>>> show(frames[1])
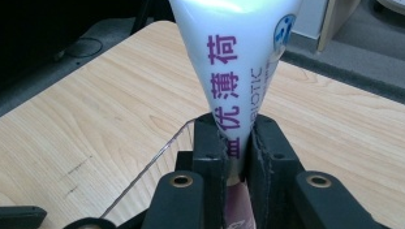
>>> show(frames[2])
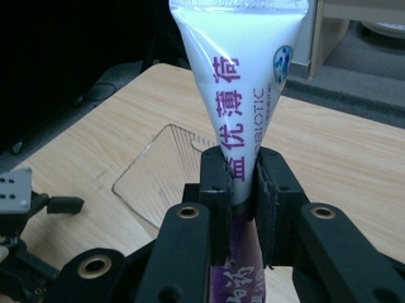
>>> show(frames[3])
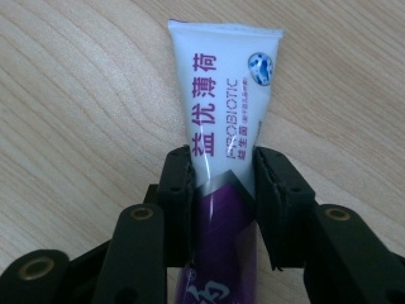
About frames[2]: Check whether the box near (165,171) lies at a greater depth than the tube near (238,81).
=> yes
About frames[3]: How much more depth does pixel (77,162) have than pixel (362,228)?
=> 0.05 metres
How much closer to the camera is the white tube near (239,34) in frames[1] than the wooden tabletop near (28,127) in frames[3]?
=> 0.04 metres
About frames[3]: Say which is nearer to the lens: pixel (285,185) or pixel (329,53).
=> pixel (285,185)
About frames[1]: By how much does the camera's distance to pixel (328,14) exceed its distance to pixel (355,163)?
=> 0.98 metres
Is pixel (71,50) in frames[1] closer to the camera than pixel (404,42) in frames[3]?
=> no
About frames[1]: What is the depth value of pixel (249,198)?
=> 0.10 metres
